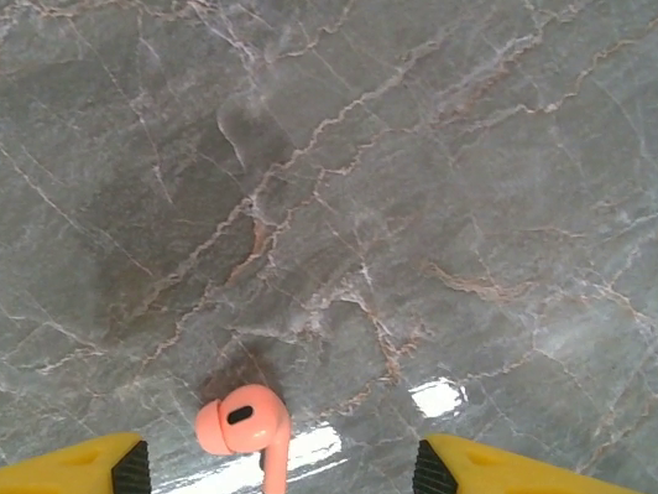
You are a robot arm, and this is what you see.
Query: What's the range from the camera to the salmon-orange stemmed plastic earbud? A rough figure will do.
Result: ~4 in.
